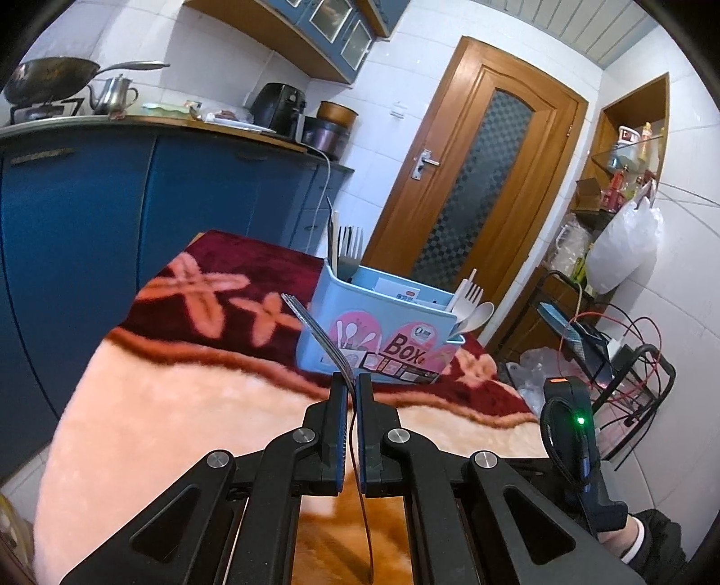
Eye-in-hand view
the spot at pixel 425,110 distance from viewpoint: 123.5 centimetres
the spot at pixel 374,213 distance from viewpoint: 155.4 centimetres
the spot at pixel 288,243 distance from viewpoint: 132.7 centimetres
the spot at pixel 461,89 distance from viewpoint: 106.1 centimetres
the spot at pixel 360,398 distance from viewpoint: 10.0 centimetres
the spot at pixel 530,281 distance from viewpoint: 123.9 centimetres
